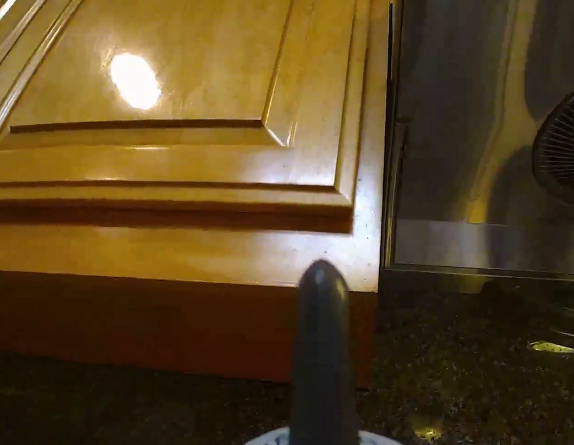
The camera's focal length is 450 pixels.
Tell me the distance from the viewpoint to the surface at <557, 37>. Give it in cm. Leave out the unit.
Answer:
35.4
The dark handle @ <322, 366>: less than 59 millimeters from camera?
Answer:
No
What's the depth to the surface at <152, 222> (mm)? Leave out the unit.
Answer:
368
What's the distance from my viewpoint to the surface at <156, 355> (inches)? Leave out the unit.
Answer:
20.8
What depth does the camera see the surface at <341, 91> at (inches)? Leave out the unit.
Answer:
15.6
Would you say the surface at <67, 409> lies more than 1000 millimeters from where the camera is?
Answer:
No
